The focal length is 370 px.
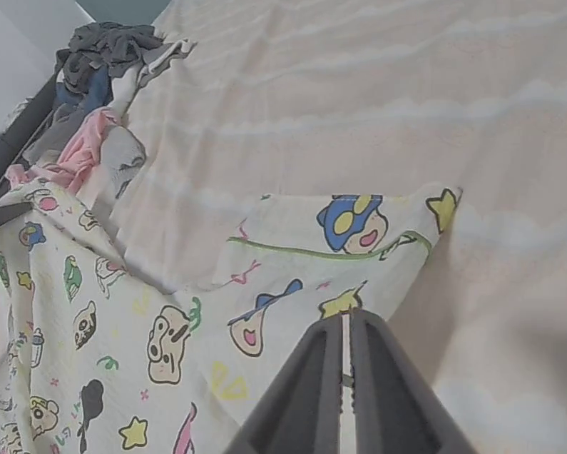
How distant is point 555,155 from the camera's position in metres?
0.141

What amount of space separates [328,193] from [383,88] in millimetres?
92

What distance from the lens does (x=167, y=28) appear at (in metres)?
0.999

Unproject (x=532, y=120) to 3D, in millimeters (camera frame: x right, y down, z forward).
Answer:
(126, -48, 156)

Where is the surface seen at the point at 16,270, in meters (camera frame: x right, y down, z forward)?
(-0.296, 0.063, 0.381)

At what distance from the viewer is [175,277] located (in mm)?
294

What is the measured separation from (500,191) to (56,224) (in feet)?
1.411

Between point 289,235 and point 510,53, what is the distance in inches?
7.07

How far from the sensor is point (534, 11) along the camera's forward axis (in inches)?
7.12

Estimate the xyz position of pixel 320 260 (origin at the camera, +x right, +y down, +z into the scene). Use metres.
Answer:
(0.020, 0.018, 0.202)

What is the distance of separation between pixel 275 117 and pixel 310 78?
51 millimetres

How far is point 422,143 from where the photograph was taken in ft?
0.662

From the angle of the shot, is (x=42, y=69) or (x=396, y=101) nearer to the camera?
(x=396, y=101)

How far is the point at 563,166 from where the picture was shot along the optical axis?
13.6 cm

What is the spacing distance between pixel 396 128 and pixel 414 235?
0.091 meters

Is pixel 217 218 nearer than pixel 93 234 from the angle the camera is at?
Yes

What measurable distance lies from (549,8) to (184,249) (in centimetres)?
32.7

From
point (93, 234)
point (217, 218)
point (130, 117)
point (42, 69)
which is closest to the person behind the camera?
point (217, 218)

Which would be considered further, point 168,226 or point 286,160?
point 168,226

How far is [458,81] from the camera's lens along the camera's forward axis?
0.669ft

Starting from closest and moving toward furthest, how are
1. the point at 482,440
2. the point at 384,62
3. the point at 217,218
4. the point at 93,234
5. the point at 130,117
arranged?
the point at 482,440, the point at 384,62, the point at 217,218, the point at 93,234, the point at 130,117

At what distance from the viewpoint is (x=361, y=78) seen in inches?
10.81

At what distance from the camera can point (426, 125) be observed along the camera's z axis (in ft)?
0.676
